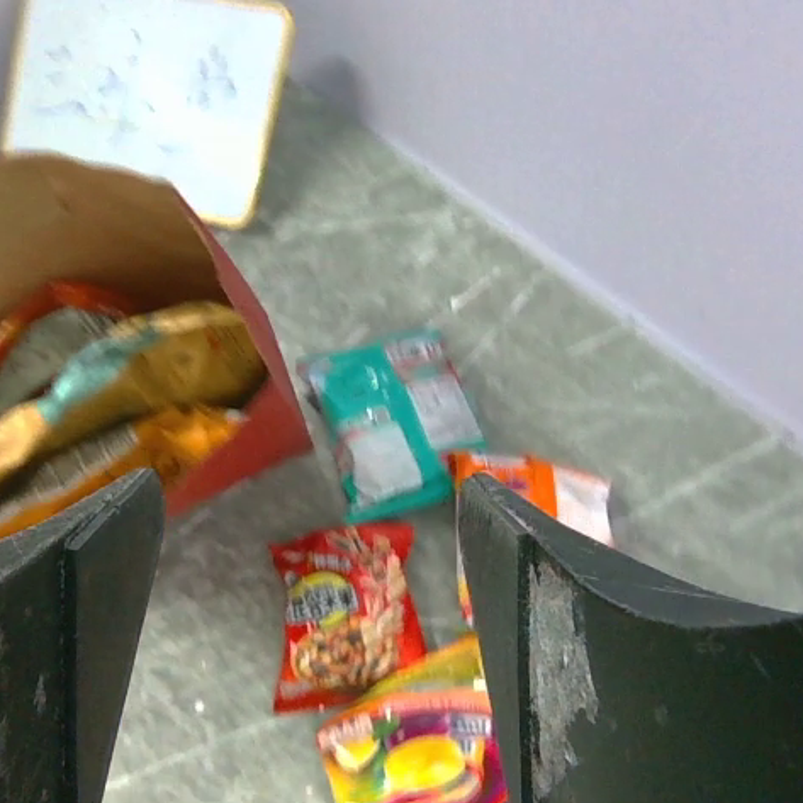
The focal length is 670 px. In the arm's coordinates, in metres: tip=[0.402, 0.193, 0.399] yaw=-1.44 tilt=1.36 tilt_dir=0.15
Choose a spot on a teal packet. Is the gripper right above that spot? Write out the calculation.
Teal packet: at (382, 416)
Going straight down, the gripper lands at: (375, 660)
Error right in the image ≈ 0.011 m
Error up in the image ≈ 0.187 m
Image right, in the arm's axes = (cos(yaw), sin(yaw)) = (cos(-1.44), sin(-1.44)) = (0.130, -0.991)
Image up, in the arm's axes = (-sin(yaw), cos(yaw)) = (0.991, 0.130)
Move = error right × image right + error up × image up = 0.011 × (0.130, -0.991) + 0.187 × (0.991, 0.130) = (0.187, 0.013) m
New position = tip + move = (0.402, 0.193) + (0.187, 0.013) = (0.589, 0.206) m
Distance to move = √(0.187² + 0.013²) = 0.187 m
Lined up (within 0.02 m)? 0.187 ≥ 0.02, so no
